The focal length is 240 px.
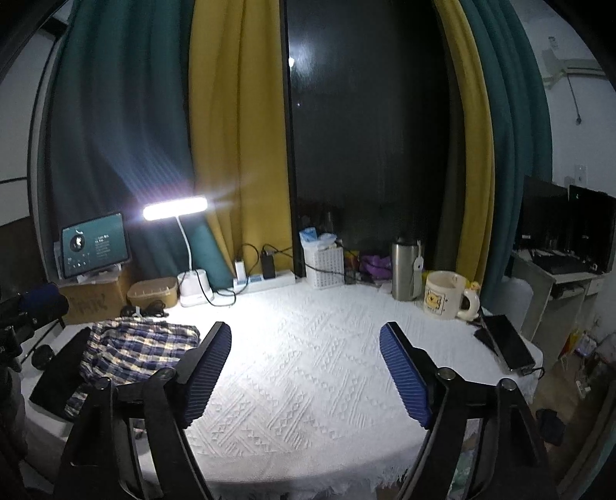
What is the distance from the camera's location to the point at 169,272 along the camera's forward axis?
0.66 metres

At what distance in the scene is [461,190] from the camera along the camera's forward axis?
689mm

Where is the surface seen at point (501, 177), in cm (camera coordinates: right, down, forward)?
(71.8, -32.0, 60.8)

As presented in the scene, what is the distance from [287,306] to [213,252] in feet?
0.85

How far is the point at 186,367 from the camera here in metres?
0.07

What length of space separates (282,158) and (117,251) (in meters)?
0.56

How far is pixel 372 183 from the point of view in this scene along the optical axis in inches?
30.02

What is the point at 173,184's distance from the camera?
0.52 metres

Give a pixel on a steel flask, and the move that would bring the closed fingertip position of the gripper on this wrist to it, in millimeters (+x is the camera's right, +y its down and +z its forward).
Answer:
(404, 269), offset (235, -23, 404)

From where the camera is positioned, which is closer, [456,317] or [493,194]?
[456,317]

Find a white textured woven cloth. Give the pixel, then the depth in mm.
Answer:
(308, 385), 357 mm

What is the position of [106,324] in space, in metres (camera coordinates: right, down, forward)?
(-0.435, 0.132, 0.368)

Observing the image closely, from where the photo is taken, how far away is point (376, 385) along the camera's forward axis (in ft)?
1.10

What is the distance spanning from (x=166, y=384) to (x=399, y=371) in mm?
91

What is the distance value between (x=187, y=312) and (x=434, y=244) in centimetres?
89.9

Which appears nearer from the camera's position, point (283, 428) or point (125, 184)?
point (283, 428)

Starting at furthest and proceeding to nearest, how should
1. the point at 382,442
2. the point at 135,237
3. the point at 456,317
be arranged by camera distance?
the point at 135,237 > the point at 456,317 > the point at 382,442

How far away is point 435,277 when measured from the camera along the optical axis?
51.1 cm

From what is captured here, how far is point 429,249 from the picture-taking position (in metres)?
0.86
